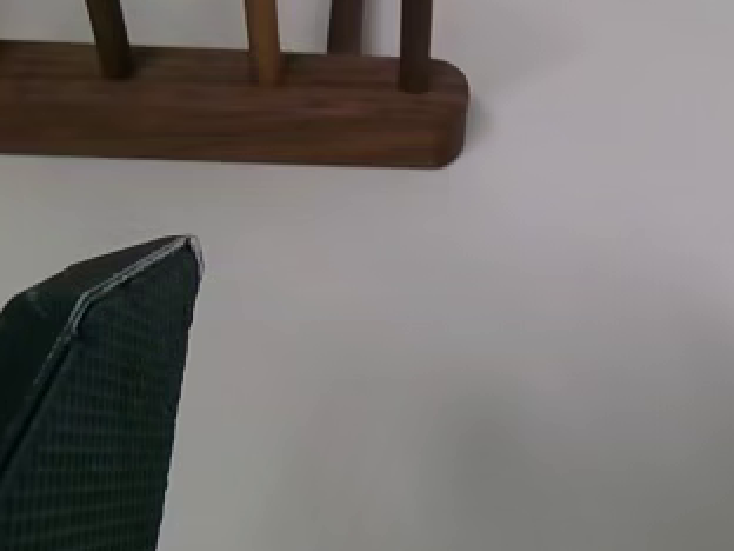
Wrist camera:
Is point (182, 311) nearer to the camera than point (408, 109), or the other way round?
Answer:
point (182, 311)
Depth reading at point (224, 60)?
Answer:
23.6 cm
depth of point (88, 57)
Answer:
23.6 cm
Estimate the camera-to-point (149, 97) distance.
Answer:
22.8 cm
